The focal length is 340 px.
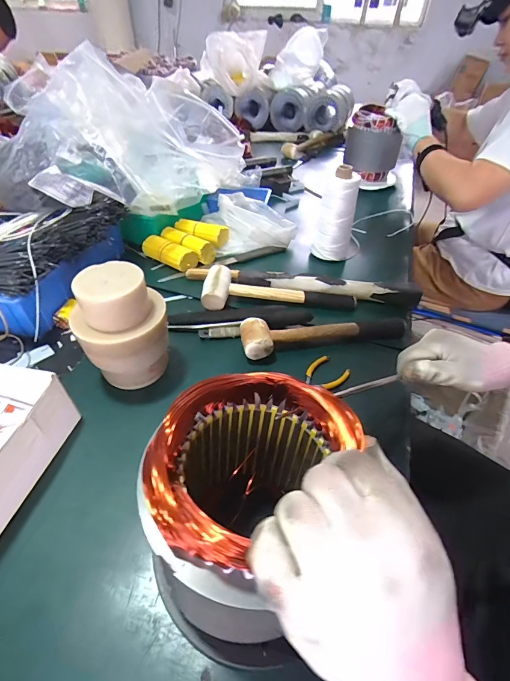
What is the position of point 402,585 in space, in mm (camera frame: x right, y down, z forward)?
(66, 111, 153)

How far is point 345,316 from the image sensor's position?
609 millimetres

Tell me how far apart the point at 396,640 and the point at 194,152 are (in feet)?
2.545

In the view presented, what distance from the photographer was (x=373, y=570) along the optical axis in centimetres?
15.5

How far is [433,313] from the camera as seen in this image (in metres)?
1.171

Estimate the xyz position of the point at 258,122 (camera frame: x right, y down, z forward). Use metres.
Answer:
(0.015, -1.080, 1.743)

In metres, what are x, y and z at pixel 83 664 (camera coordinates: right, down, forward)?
(-0.137, 0.260, 0.268)

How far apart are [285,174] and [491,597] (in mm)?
1036

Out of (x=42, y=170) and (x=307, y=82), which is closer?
(x=42, y=170)

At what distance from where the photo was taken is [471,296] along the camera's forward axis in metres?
1.084

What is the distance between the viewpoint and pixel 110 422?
43.3 cm

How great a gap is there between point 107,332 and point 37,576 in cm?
24.5

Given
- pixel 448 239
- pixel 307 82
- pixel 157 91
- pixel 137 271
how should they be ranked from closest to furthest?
pixel 137 271, pixel 157 91, pixel 448 239, pixel 307 82

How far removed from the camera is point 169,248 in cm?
68.5

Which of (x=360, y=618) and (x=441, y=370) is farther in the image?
(x=441, y=370)

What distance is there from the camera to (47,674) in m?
0.262

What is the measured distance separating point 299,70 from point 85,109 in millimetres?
1736

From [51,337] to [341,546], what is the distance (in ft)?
1.785

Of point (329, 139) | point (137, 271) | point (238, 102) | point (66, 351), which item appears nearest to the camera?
point (137, 271)

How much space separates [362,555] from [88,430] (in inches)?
14.62

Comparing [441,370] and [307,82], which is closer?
[441,370]

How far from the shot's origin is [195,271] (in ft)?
2.157

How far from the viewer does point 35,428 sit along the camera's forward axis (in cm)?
35.1
